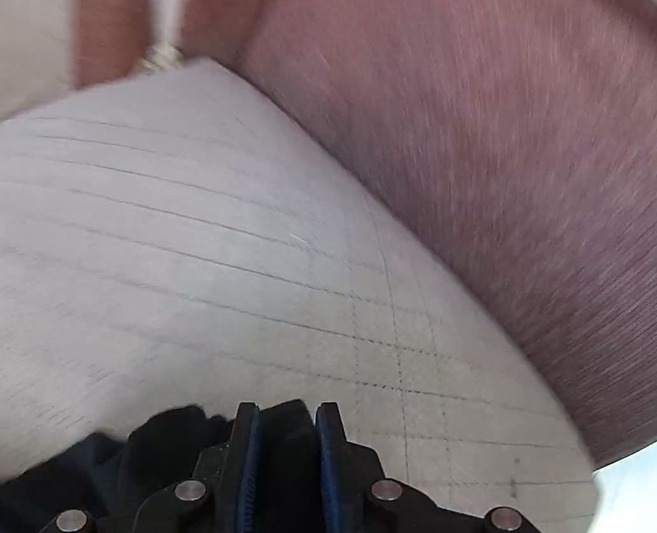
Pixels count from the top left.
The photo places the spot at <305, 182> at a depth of 35.9cm.
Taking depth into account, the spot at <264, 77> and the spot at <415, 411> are 46.4cm apart.
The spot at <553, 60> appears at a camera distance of 27.1cm.
